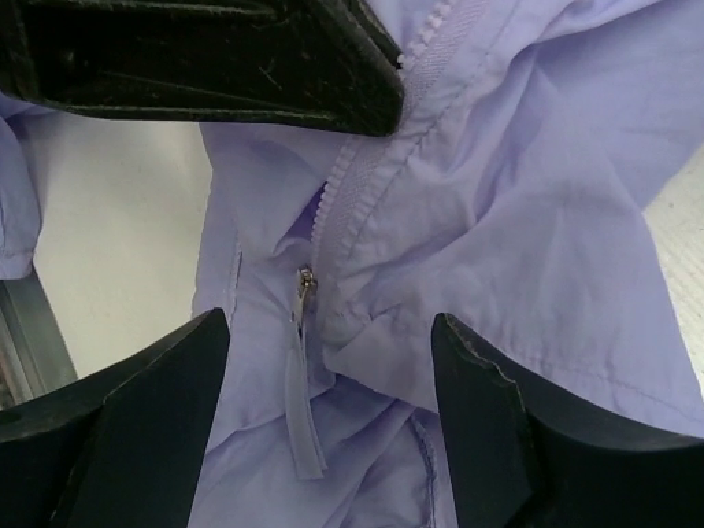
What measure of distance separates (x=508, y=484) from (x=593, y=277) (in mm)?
110

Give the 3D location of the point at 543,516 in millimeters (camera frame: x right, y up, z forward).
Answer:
(24, -32, 68)

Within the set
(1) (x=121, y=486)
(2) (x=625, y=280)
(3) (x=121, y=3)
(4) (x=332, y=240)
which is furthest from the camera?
(2) (x=625, y=280)

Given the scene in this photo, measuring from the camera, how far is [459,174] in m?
0.143

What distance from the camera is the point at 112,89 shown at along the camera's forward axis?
120 millimetres

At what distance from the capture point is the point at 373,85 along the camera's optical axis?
0.117 meters

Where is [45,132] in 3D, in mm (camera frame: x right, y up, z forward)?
(-167, 72, 290)

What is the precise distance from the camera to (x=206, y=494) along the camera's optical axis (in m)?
0.201

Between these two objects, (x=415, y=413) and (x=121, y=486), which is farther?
(x=415, y=413)

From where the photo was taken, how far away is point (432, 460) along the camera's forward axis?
0.644ft

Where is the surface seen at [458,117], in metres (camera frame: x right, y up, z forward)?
(0.026, 0.036, 0.132)

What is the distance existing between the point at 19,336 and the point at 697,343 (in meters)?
0.300

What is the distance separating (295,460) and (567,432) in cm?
14.6

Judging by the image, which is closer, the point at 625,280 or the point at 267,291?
the point at 625,280

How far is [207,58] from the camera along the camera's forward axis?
11.7 centimetres

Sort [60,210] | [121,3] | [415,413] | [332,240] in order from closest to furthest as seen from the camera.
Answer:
[121,3], [332,240], [415,413], [60,210]

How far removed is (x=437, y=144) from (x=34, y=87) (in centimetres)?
9.2

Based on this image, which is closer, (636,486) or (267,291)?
(636,486)

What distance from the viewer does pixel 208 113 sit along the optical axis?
0.121m

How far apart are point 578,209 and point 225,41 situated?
0.117 metres

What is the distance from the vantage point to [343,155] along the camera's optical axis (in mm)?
139

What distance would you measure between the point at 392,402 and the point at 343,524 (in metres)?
0.048

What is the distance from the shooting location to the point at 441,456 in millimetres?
196
